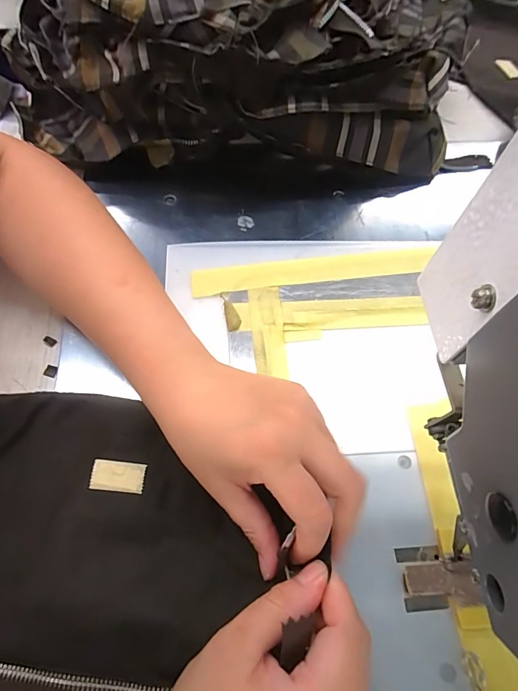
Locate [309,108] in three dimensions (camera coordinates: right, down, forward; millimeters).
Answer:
(40, -185, 344)

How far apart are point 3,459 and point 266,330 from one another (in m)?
0.198

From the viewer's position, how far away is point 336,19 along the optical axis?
1.053 feet

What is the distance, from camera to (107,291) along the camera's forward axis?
0.243m

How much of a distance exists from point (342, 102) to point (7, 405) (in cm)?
34.2

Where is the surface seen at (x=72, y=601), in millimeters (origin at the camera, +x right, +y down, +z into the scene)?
(-104, 143, 202)

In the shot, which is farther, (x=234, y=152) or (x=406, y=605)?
(x=234, y=152)

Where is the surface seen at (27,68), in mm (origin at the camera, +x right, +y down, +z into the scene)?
(-212, -247, 386)

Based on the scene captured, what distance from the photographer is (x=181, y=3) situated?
28.0 cm

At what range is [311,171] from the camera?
0.401 meters

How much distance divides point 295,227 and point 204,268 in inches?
3.40

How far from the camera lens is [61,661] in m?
0.190

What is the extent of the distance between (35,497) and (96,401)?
70mm

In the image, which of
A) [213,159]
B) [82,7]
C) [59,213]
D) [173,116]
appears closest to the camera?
[59,213]

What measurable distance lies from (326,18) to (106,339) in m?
0.282

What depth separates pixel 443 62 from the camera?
36.2 cm

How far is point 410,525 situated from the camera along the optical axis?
0.239 metres

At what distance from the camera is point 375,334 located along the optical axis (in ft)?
0.999

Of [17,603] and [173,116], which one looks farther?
[173,116]

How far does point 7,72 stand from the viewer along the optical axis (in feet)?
1.998

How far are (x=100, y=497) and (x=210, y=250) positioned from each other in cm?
20.6

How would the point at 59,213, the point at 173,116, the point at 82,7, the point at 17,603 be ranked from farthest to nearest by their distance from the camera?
the point at 173,116 > the point at 82,7 > the point at 59,213 > the point at 17,603
